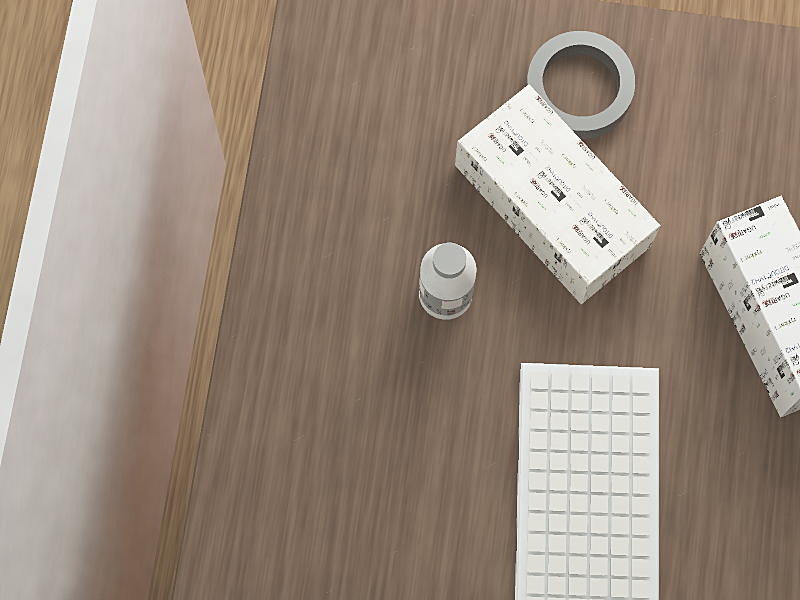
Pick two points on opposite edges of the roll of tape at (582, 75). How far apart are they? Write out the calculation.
Real size ≈ 10.7 cm
Edges: (547, 41), (624, 116)
Size in the image = √((624 − 547)² + (116 − 41)²) = 107 px
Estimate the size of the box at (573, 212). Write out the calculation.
Real size ≈ 19.1 cm
Edges: (487, 118), (623, 268)
Size in the image = √((623 − 487)² + (268 − 118)²) = 202 px
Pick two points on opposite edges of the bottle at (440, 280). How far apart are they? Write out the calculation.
Real size ≈ 4.9 cm
Edges: (420, 279), (474, 283)
Size in the image = √((474 − 420)² + (283 − 279)²) = 54 px
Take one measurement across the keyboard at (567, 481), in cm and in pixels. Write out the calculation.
Real size ≈ 12.9 cm
Edges: (518, 481), (658, 481)
Size in the image = 658 − 518 = 140 px
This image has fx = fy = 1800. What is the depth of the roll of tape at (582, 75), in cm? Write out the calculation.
Depth = focal length × real size ÷ size in the image = 1800 × 10.7 ÷ 107 = 180.0 cm
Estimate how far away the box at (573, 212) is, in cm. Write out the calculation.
Depth = focal length × real size ÷ size in the image = 1800 × 19.1 ÷ 202 = 170.2 cm
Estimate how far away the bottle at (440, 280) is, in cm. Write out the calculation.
Depth = focal length × real size ÷ size in the image = 1800 × 4.9 ÷ 54 = 163.3 cm
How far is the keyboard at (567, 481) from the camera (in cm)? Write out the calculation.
Depth = focal length × real size ÷ size in the image = 1800 × 12.9 ÷ 140 = 165.9 cm
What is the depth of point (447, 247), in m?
1.61
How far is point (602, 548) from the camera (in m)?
1.63
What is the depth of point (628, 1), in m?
2.54
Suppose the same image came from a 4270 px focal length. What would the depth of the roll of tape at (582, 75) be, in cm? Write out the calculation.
Depth = focal length × real size ÷ size in the image = 4270 × 10.7 ÷ 107 = 427.0 cm
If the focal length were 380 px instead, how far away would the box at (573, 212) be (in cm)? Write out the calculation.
Depth = focal length × real size ÷ size in the image = 380 × 19.1 ÷ 202 = 35.9 cm
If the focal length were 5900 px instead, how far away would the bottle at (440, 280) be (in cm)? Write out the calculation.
Depth = focal length × real size ÷ size in the image = 5900 × 4.9 ÷ 54 = 535.4 cm
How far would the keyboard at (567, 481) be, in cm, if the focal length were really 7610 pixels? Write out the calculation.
Depth = focal length × real size ÷ size in the image = 7610 × 12.9 ÷ 140 = 701.2 cm
